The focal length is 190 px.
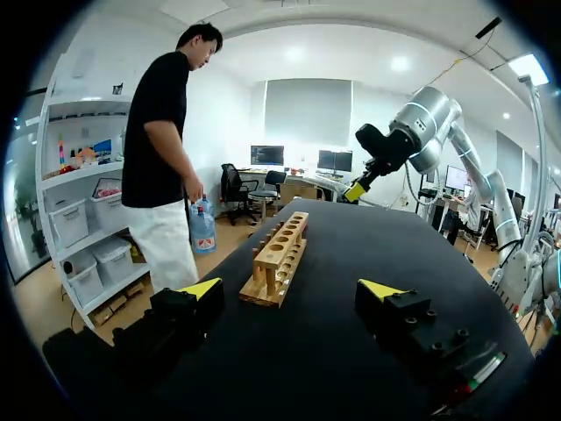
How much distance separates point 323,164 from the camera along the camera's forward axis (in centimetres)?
278.6

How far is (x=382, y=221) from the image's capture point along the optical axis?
0.708 meters

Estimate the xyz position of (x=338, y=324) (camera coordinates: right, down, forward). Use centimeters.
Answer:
(7.2, 16.0, 22.6)

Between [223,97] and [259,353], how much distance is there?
288.4 cm

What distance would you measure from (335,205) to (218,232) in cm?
182.5

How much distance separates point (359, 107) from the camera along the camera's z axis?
234.5 centimetres

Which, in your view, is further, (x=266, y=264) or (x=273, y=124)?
(x=273, y=124)

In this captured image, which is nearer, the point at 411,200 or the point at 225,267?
the point at 225,267

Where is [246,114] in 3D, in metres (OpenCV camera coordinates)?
(-0.726, -1.709, 2.782)

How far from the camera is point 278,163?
2.916m

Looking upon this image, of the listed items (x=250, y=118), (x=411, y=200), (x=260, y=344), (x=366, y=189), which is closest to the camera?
(x=260, y=344)

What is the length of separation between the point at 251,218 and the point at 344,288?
2557mm

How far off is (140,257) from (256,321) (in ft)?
4.940

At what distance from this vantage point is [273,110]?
8.906 ft

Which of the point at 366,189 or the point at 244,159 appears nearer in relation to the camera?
the point at 366,189

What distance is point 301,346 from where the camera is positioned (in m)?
0.189

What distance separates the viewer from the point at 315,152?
2770mm

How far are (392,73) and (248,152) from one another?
105.24 inches

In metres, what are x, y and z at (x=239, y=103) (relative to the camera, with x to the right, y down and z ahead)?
(-0.799, -1.799, 2.529)

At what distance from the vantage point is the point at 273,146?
2.866 meters

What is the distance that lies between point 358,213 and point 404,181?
7.527 feet

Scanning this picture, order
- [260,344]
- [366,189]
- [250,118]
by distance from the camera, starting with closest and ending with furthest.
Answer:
[260,344] < [366,189] < [250,118]

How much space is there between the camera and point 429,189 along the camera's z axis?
1.976 m
